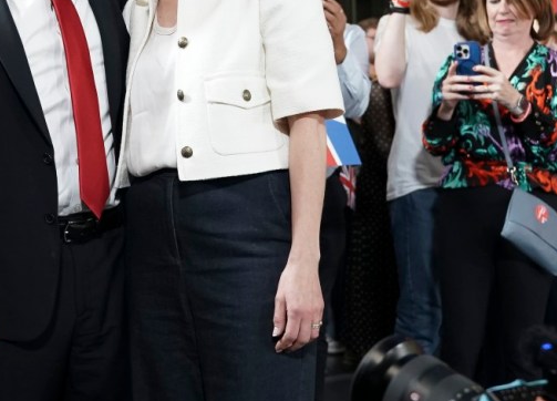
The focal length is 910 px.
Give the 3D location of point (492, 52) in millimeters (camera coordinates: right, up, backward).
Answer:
(631, 436, -2640)

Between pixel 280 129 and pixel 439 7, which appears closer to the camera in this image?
pixel 280 129

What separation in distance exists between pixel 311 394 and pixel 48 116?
0.67m

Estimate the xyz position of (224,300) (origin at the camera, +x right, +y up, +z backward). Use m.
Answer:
(-0.09, -0.16, -1.49)

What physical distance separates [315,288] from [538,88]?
132 cm

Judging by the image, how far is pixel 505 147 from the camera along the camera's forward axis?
8.19 ft

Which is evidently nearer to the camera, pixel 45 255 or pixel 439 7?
pixel 45 255

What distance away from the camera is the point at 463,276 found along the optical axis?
254 cm

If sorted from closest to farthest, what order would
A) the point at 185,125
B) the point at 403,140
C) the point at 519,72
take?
1. the point at 185,125
2. the point at 519,72
3. the point at 403,140

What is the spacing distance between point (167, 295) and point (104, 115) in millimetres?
366

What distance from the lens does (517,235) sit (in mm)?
2354

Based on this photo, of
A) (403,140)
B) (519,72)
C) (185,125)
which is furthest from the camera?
(403,140)

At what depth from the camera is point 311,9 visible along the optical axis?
1.53 meters

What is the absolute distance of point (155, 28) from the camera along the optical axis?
1.63 metres

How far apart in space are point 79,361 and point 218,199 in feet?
1.34

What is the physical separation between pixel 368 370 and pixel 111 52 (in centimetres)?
85

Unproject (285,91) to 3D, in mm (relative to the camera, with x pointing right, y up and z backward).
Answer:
(11, 178, -1482)

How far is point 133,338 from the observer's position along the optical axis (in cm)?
162

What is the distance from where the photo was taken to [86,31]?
5.57ft

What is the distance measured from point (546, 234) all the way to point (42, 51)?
1409 millimetres

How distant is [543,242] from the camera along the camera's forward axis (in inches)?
94.0

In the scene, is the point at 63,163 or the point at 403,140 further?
the point at 403,140

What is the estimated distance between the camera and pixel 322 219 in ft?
7.96
